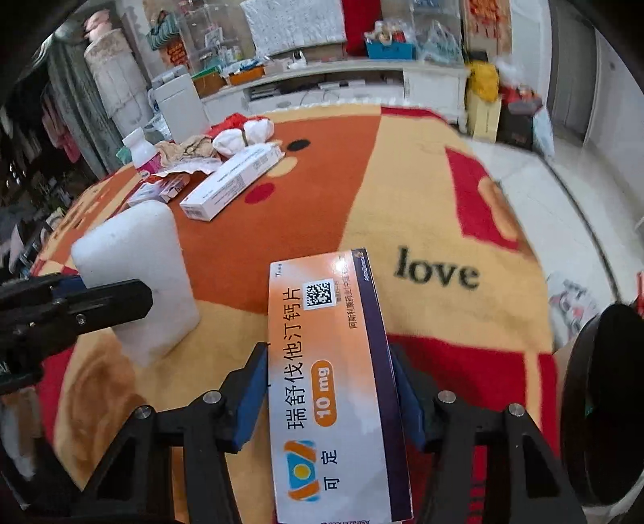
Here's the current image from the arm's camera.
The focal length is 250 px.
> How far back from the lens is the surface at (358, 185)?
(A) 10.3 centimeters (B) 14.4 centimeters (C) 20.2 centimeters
(C)
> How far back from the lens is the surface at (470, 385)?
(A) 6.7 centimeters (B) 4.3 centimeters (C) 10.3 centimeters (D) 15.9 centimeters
(C)
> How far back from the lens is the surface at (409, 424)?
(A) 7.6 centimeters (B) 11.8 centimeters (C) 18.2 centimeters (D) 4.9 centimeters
(A)
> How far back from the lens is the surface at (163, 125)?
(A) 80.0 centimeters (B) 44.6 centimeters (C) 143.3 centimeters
(C)
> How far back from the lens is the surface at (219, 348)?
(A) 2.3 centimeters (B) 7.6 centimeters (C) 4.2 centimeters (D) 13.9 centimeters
(D)
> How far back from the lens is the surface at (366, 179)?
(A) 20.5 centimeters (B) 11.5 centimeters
(A)
